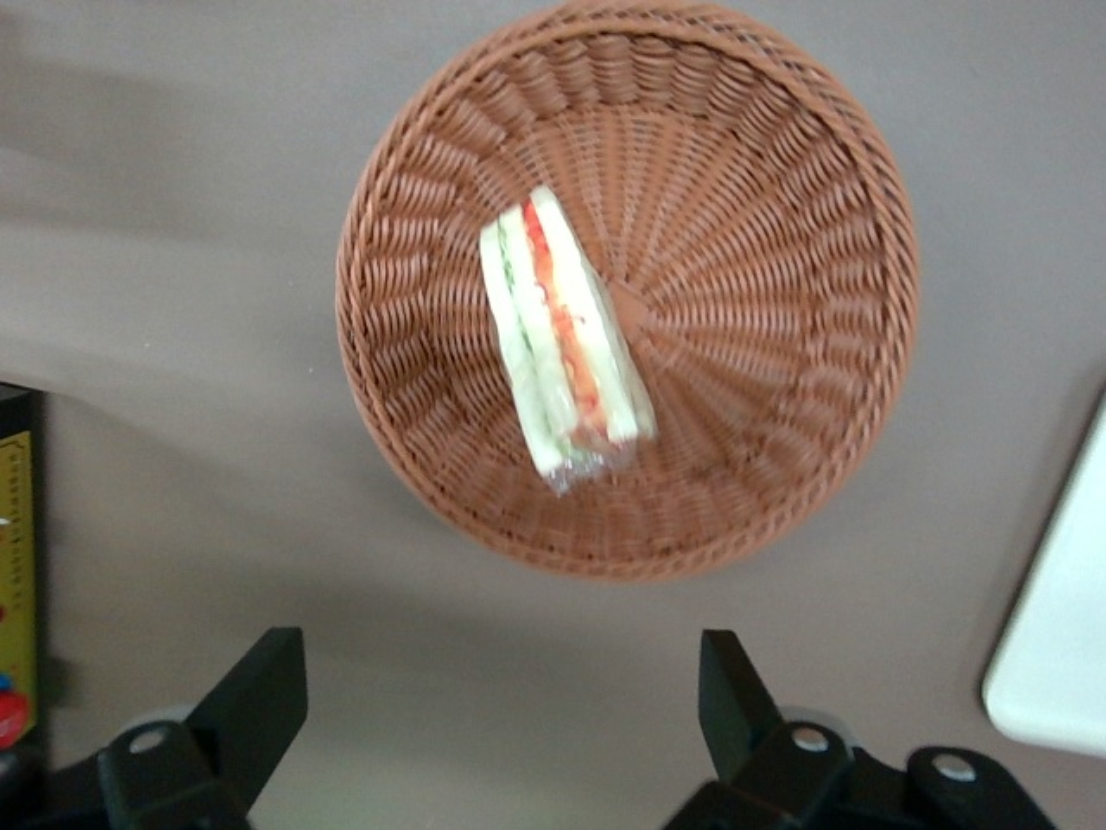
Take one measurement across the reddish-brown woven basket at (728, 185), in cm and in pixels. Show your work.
Real size ≈ 29.1 cm
Opposite edges: (337, 289), (915, 289)
Size in the image = 915 − 337 = 578 px
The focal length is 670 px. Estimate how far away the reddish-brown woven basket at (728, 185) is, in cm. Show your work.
Distance from the camera = focal length × real size / size in the image = 670 × 29.1 / 578 = 33.7 cm
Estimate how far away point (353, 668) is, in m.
0.475
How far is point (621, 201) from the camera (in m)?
0.366
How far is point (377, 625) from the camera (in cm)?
46.4
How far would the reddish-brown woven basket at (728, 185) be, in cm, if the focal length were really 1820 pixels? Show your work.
Distance from the camera = focal length × real size / size in the image = 1820 × 29.1 / 578 = 91.6 cm
